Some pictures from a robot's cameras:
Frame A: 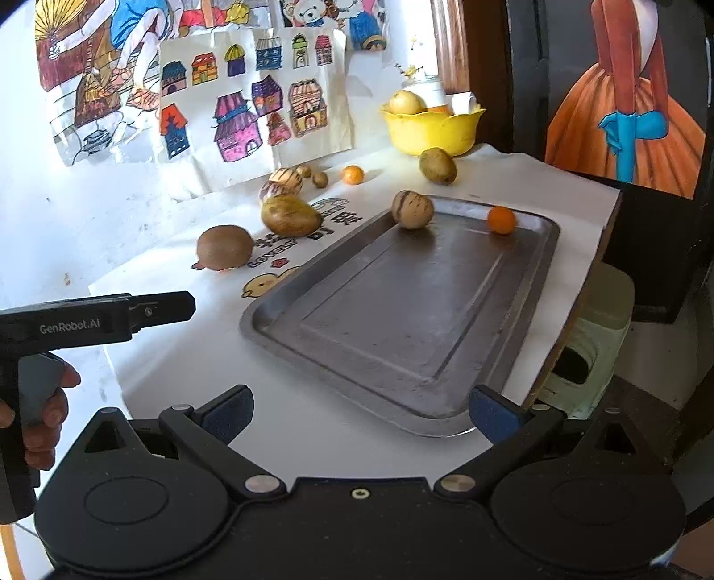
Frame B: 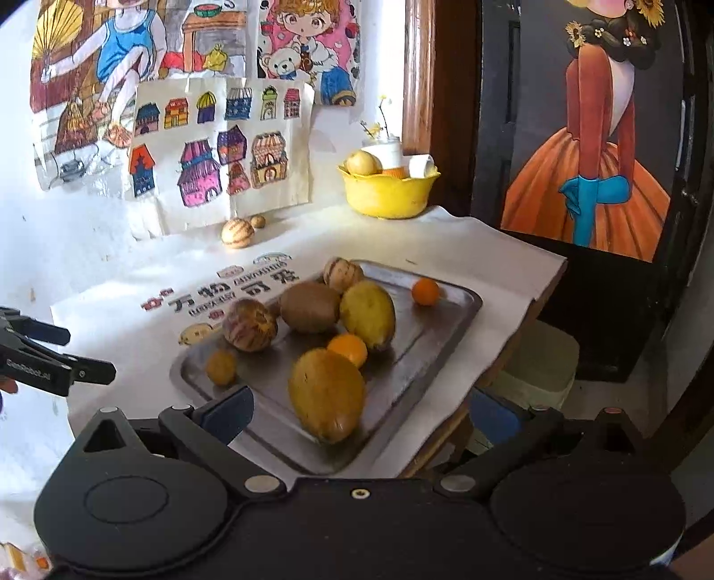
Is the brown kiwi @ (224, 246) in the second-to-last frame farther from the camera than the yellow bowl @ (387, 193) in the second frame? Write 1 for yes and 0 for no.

0

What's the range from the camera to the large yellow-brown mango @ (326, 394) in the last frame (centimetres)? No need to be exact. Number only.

20

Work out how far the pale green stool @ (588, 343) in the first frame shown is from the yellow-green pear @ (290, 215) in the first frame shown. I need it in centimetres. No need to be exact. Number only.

66

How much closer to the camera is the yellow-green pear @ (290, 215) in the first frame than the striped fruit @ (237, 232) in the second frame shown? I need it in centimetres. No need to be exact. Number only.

14

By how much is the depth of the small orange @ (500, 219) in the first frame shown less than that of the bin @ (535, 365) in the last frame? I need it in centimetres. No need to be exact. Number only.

34

